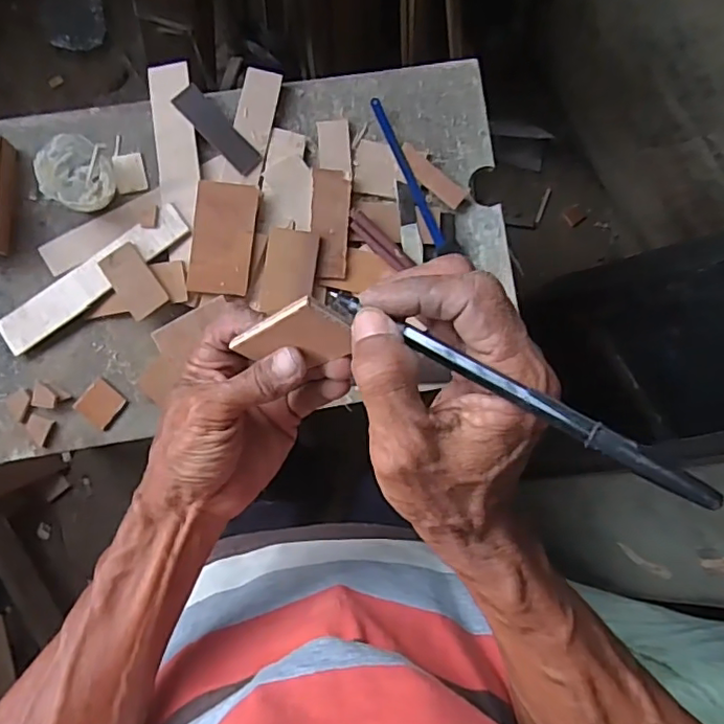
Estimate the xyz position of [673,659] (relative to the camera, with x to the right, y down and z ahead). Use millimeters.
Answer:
(392, 375, 794)

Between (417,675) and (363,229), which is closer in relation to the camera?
(417,675)

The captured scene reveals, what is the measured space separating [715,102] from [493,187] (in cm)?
42.9

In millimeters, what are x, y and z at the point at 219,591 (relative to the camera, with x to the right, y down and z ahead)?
(-100, 160, 424)

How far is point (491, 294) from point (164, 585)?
0.750ft

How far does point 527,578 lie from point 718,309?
0.556 metres

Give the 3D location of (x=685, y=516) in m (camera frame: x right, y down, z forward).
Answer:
(0.454, 0.215, 0.874)

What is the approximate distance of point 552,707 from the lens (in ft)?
0.929

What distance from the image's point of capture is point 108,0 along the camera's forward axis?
108.0 centimetres

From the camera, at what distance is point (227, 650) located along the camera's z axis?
0.362 meters

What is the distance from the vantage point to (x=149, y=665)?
1.029ft

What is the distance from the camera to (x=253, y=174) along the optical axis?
24.10 inches

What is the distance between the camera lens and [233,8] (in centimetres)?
111.9

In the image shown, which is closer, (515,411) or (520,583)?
(515,411)

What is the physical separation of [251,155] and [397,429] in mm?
472

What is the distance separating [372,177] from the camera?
63.1cm

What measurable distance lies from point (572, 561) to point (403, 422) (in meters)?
0.971

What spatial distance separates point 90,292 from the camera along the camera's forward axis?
0.592 meters

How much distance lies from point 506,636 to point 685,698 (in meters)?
0.650

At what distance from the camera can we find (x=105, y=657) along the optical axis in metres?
0.300

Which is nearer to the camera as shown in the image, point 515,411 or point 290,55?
point 515,411

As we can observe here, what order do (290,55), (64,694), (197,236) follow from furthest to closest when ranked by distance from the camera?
(290,55) > (197,236) > (64,694)

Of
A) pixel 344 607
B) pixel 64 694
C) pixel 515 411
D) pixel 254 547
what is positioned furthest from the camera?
pixel 254 547
